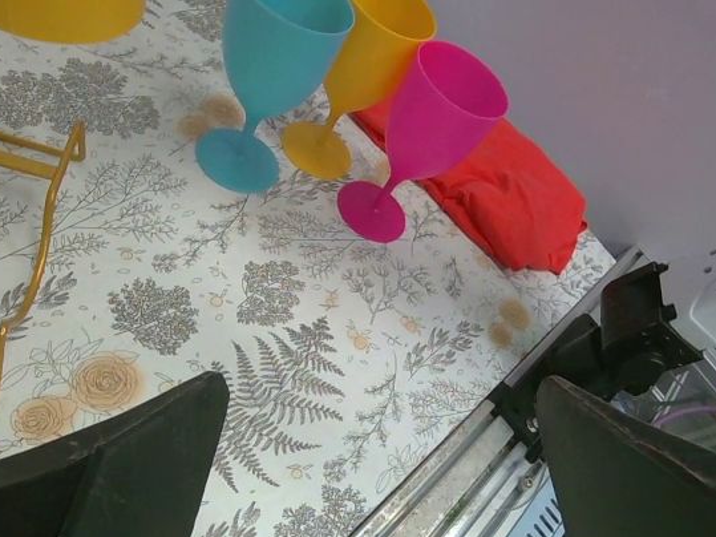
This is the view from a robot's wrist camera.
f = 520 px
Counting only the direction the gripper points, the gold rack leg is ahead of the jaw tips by 20.4cm.
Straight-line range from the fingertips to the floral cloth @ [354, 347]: 28.9cm.
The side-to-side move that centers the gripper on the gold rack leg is 23.6cm to the left.
